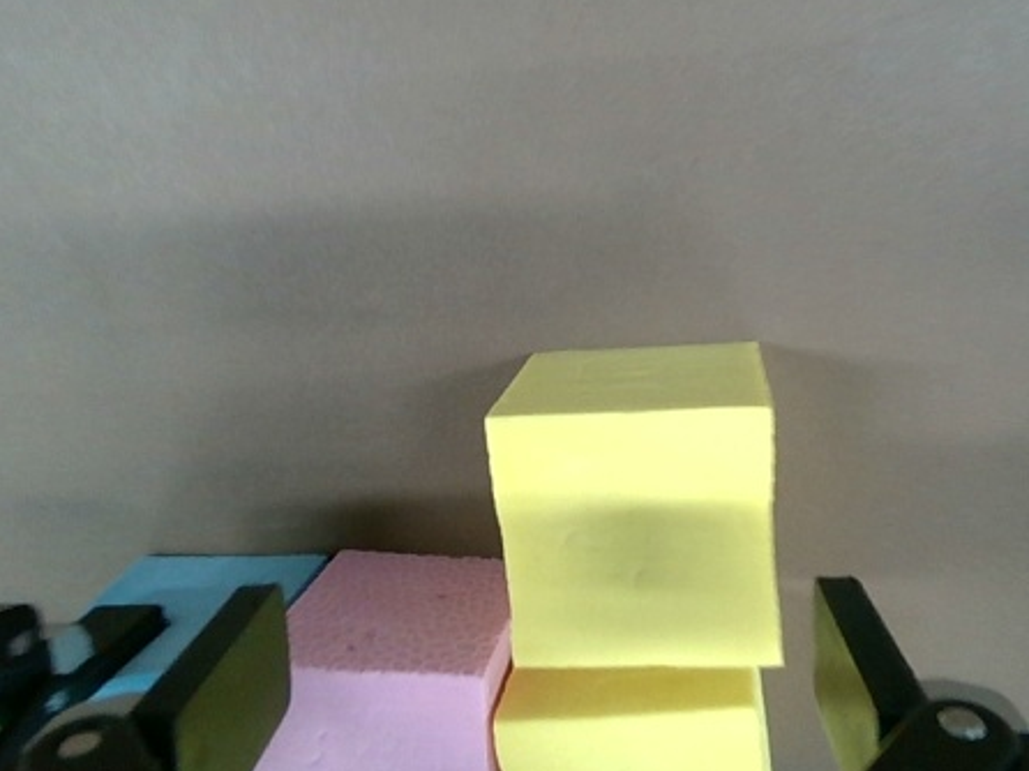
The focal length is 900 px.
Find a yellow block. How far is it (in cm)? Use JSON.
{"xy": [633, 453], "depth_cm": 18.6}
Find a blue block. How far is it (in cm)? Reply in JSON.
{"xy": [192, 589], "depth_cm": 24.7}
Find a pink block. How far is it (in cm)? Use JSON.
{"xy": [402, 649], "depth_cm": 21.3}
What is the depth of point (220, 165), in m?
0.254
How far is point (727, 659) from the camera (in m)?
0.193
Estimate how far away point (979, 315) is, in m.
0.237
